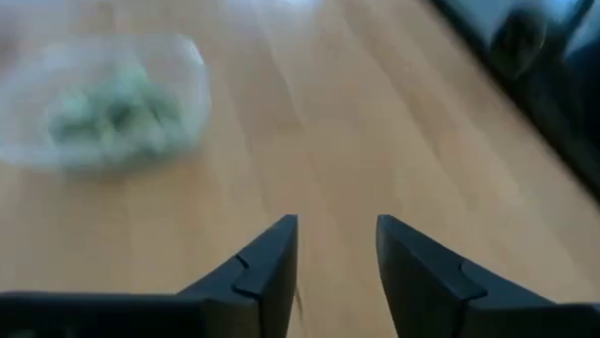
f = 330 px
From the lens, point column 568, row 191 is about 11 inches away.
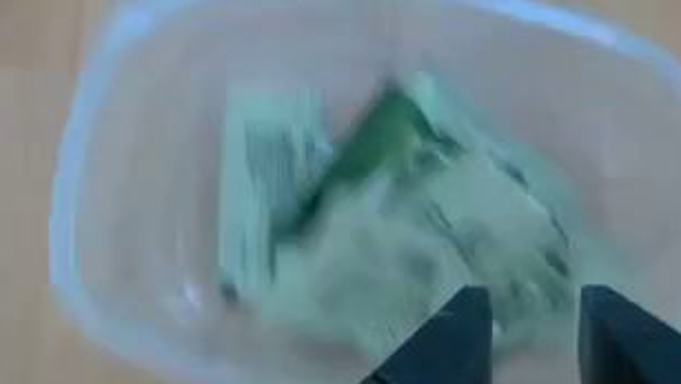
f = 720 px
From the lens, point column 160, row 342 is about 8 inches away.
